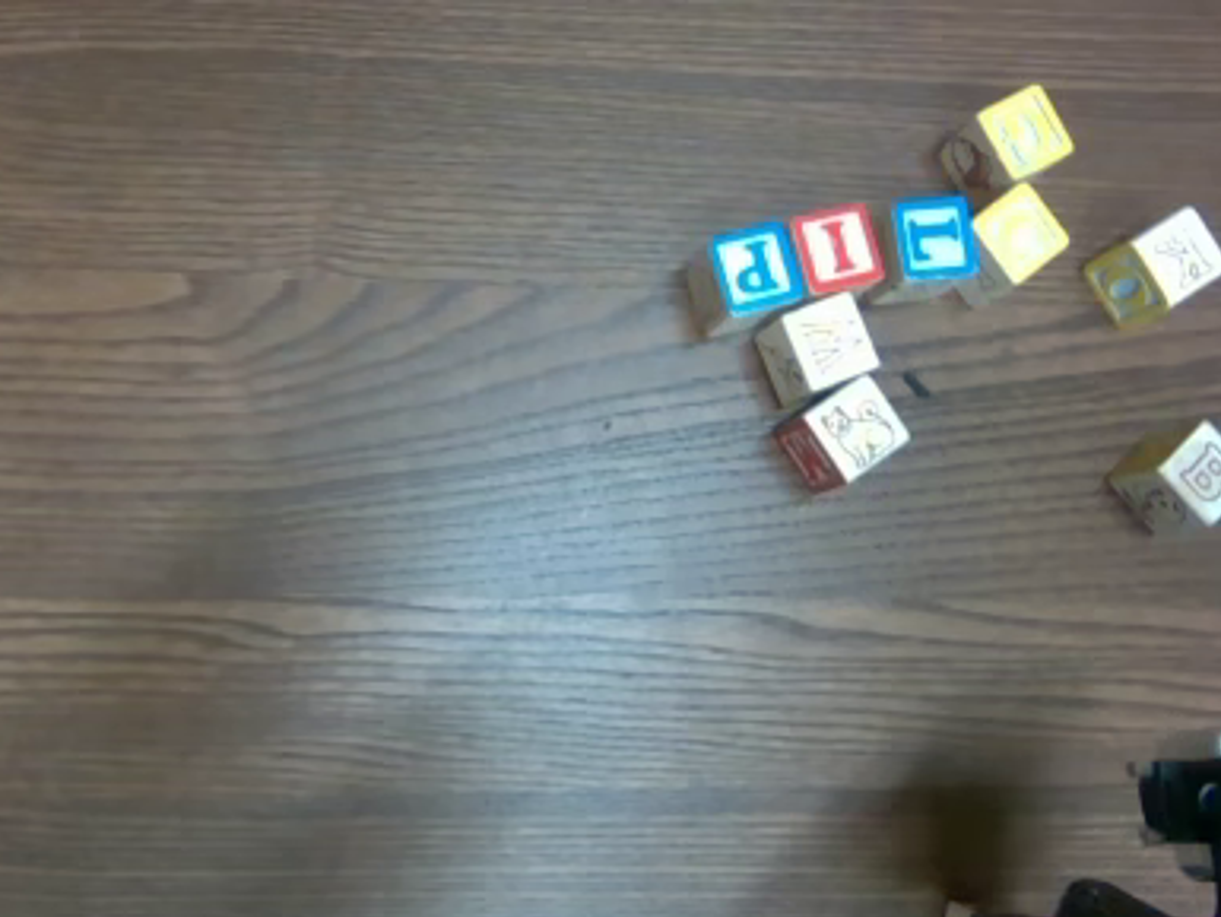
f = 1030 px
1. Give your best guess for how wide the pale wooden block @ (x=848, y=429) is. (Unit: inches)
1.5 inches
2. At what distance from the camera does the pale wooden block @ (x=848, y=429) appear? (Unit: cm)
37.5 centimeters
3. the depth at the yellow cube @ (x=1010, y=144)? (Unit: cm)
38.9 centimeters
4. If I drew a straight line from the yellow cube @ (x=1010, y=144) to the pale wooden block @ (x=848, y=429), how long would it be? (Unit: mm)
131 millimeters
